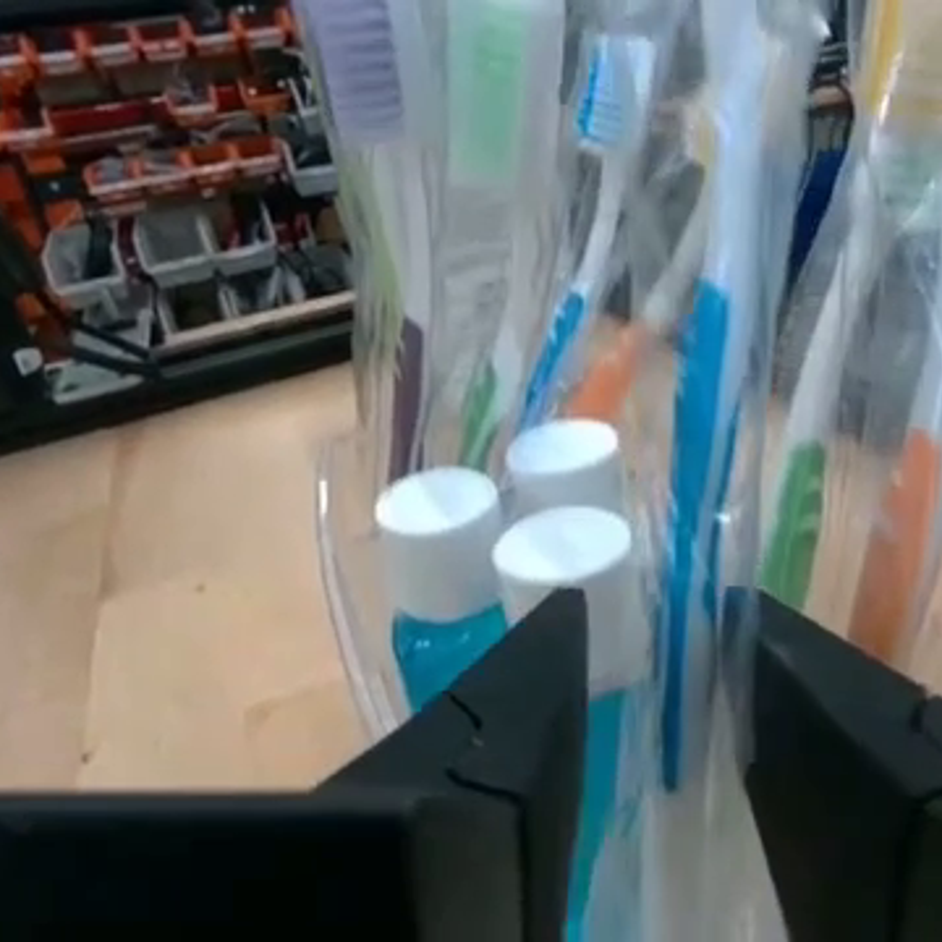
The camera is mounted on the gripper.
Prompt: alignment move for the toothbrush seen at 705,393? (in cm)
Response: Right by 0.5 cm; up by 3.0 cm

